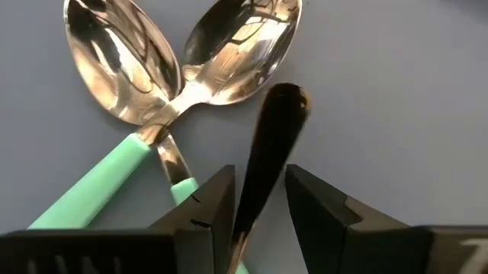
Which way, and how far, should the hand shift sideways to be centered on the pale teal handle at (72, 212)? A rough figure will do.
8 centimeters to the left

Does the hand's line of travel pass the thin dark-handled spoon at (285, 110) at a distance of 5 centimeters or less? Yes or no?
yes

